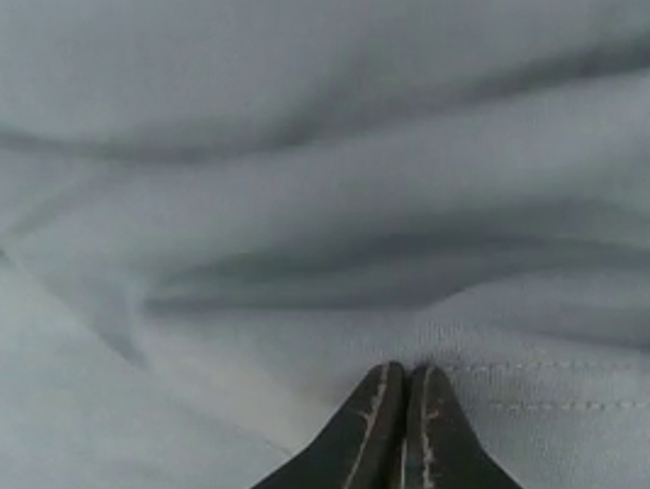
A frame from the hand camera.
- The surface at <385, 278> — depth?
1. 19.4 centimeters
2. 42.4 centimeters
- 1
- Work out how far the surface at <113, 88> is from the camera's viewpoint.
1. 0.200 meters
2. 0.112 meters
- 1
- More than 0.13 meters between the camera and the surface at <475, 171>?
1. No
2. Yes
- 2
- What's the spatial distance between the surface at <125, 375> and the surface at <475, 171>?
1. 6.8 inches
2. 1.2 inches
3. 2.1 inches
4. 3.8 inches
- 4
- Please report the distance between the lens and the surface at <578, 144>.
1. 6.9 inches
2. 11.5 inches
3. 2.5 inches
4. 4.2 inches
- 1
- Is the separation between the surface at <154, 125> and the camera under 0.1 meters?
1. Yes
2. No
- 2
